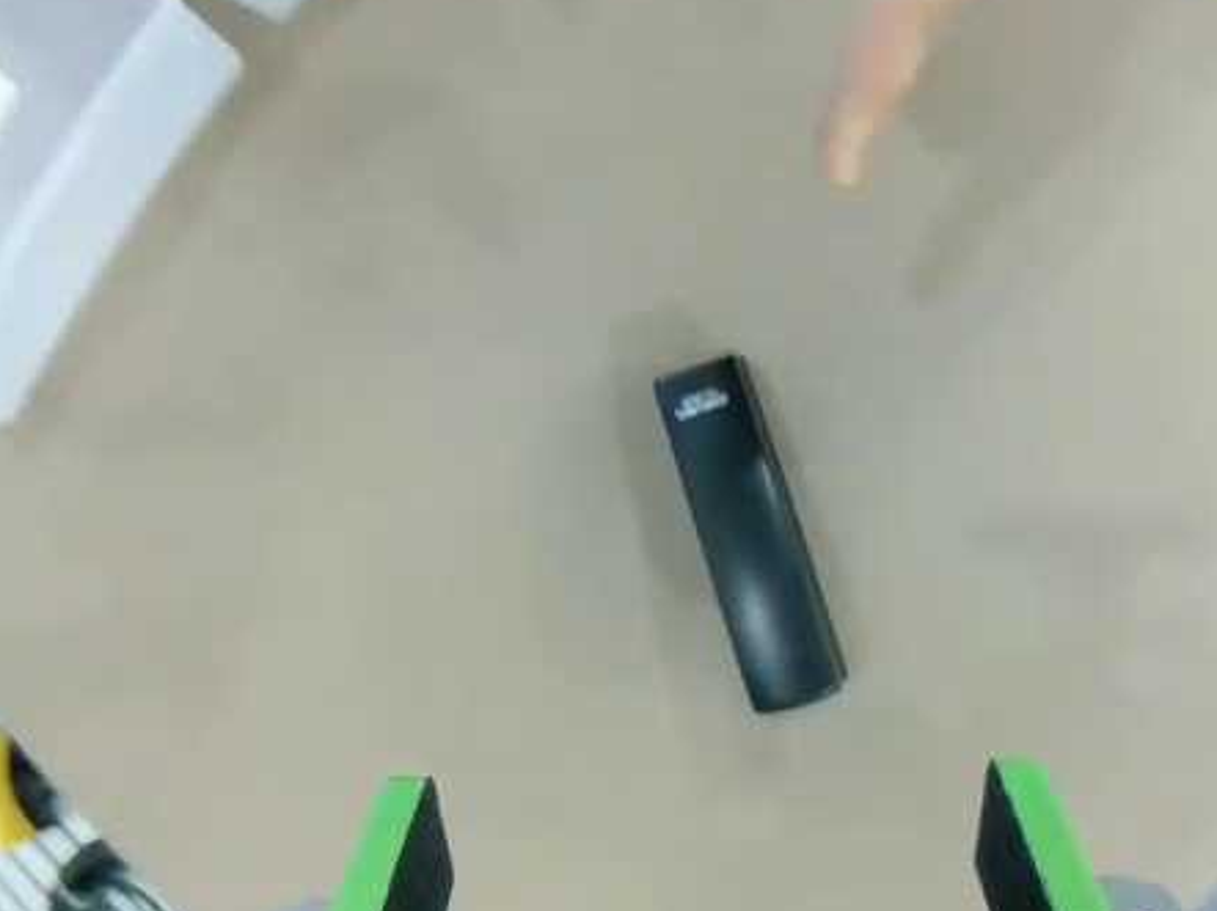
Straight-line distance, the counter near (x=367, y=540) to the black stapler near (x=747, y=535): 0.152 meters.
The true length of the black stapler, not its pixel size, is 0.108 meters.
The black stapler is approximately 0.031 meters in width.
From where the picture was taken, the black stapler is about 0.299 meters away.
